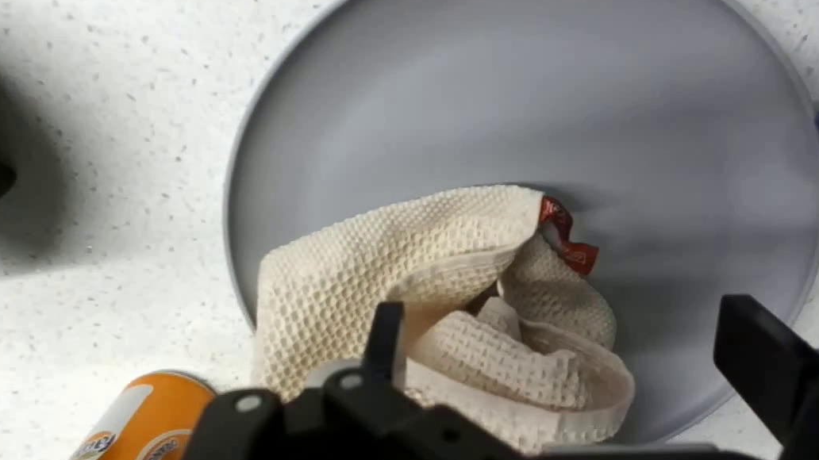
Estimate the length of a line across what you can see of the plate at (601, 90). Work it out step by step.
Real span ≈ 25.1 cm
Edges: (263, 85), (817, 262)
Span in the image = √((817 - 263)² + (262 - 85)²) = 582 px
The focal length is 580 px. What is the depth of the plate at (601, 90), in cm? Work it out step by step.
Depth = focal length × real span / span in the image = 580 × 25.1 / 582 = 25.0 cm
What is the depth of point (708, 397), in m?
0.296
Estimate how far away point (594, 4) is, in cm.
22.2
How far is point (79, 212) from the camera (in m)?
0.272
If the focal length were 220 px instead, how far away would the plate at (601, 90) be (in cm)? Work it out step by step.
Depth = focal length × real span / span in the image = 220 × 25.1 / 582 = 9.5 cm
